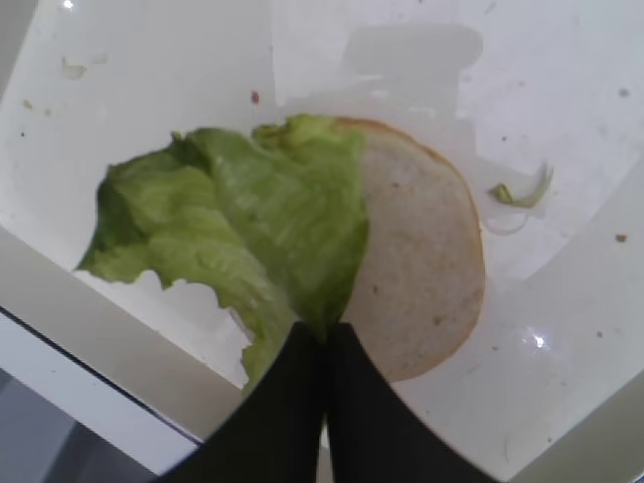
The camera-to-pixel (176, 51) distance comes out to 15.8cm.
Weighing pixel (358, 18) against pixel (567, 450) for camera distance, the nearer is pixel (358, 18).
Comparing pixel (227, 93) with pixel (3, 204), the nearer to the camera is pixel (227, 93).
